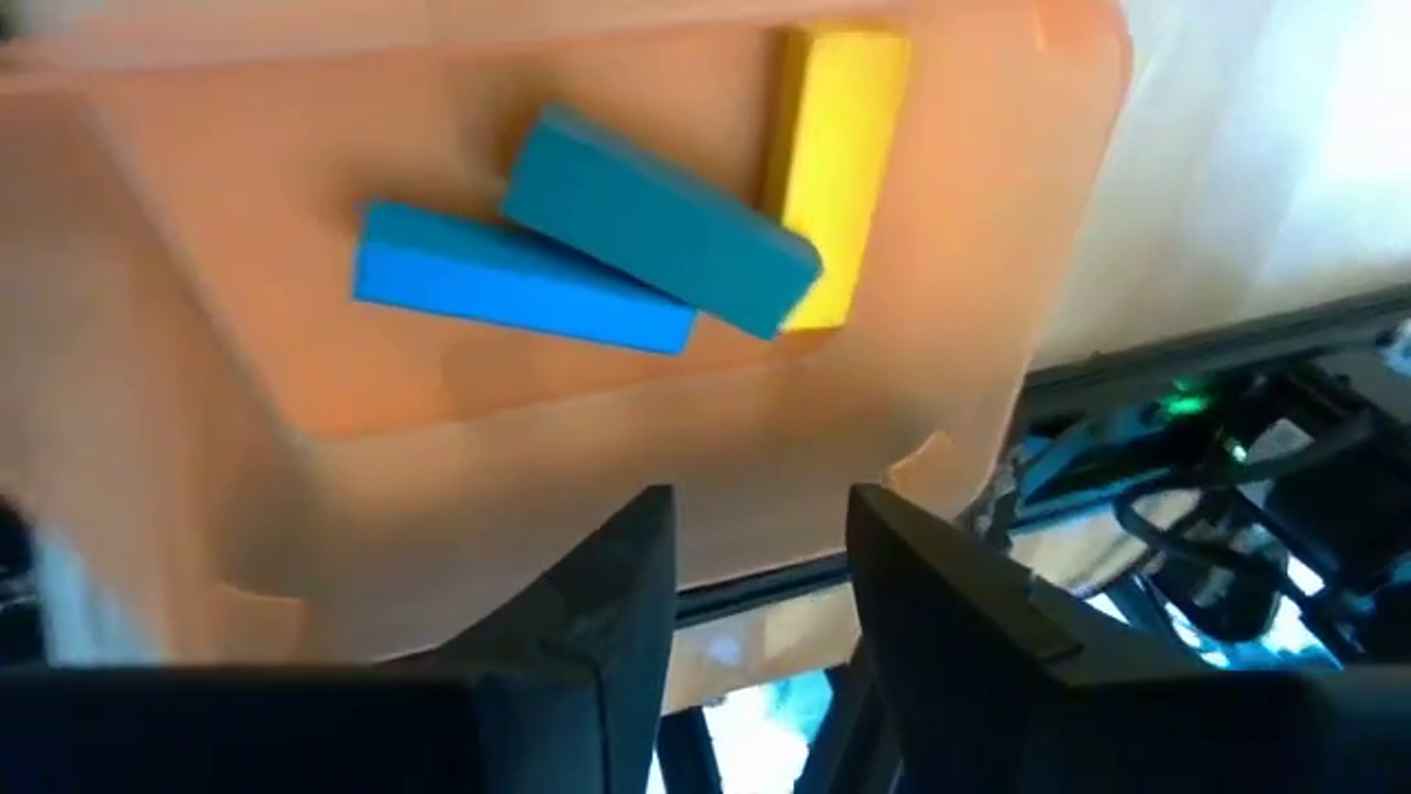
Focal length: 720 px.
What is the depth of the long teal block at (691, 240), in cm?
16.0
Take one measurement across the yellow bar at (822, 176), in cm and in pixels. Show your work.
Actual size ≈ 2.7 cm
Opposite edges: (770, 169), (879, 185)
Apparent size = sqrt((879 - 770)^2 + (185 - 169)^2) = 110 px
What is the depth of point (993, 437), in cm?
17.1
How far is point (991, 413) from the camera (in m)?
0.170
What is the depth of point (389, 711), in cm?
3.5
